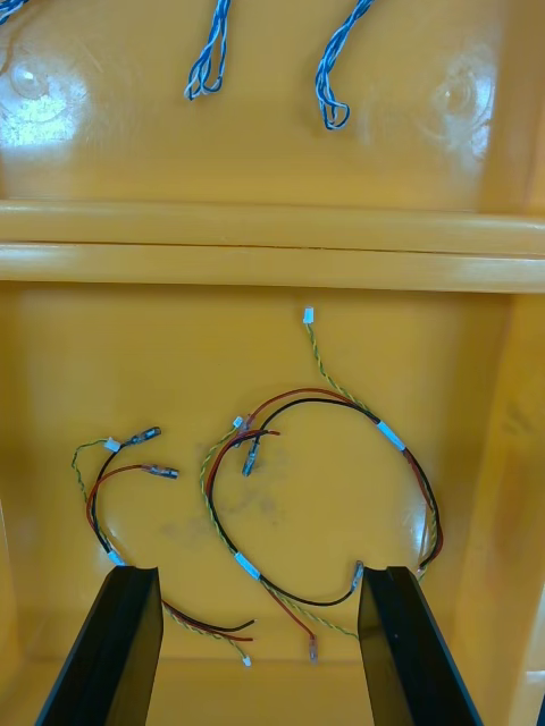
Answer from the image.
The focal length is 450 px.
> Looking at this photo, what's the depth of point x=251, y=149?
Somewhere near 0.225 metres.
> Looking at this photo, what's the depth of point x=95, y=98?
Somewhere near 0.217 metres.
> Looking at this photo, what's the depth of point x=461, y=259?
Somewhere near 0.179 metres.
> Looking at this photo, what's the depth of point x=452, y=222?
Somewhere near 0.176 metres.
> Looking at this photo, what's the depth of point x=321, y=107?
Somewhere near 0.217 metres.
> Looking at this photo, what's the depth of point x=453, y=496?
Somewhere near 0.281 metres.
